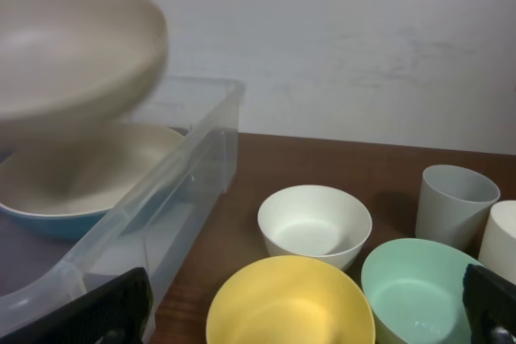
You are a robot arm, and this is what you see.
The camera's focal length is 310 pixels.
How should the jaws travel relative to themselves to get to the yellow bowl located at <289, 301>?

left: 1.1cm, then down: 15.2cm, then forward: 13.3cm

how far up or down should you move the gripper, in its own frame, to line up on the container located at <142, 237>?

down: 6.0cm

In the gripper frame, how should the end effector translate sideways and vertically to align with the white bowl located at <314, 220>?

right: 1.6cm, then down: 14.2cm

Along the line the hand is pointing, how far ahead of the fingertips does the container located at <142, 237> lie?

about 10.3cm

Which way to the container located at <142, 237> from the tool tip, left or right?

left

